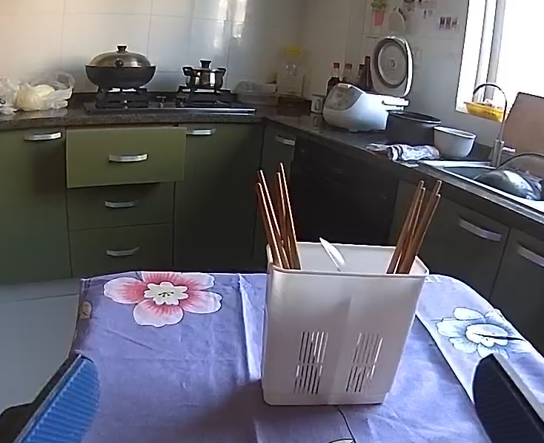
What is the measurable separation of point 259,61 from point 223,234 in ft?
3.484

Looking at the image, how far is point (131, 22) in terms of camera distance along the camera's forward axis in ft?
6.930

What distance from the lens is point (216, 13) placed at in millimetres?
2308

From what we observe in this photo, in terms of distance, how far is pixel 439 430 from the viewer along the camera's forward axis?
16.21 inches

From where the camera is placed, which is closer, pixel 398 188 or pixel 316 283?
pixel 316 283

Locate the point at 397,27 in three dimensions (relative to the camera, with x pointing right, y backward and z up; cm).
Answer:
(59.1, -197.7, 92.4)

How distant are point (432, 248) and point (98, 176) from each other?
1228mm

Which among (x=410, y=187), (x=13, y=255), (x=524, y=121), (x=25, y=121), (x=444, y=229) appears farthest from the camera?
(x=13, y=255)

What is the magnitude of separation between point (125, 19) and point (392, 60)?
133.7 cm

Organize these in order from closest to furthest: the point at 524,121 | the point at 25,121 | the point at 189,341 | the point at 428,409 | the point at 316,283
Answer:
the point at 316,283
the point at 428,409
the point at 189,341
the point at 524,121
the point at 25,121

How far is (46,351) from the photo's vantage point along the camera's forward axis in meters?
1.514

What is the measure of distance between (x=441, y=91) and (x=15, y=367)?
2.010 meters

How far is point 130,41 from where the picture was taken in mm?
2147

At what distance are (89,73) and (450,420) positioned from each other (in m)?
1.925

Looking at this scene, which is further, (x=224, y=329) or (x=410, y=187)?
(x=410, y=187)

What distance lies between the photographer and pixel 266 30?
8.103 feet

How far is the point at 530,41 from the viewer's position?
4.923ft

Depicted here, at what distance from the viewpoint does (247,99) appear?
2.438 m

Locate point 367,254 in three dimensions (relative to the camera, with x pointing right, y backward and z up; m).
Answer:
(0.094, -0.445, -0.032)

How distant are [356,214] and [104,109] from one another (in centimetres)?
114.2

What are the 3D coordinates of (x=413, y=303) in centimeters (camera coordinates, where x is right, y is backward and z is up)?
(13.0, -40.2, -7.5)

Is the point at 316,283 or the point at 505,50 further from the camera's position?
the point at 505,50

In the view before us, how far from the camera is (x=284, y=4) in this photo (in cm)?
246.3
